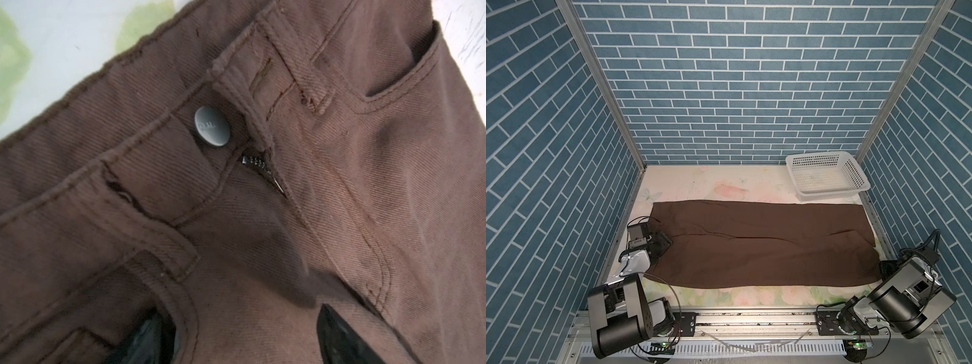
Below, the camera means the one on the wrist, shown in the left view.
### In this image, is the grey waist button at [212, 126] narrower than 32 mm? Return a boolean.
true

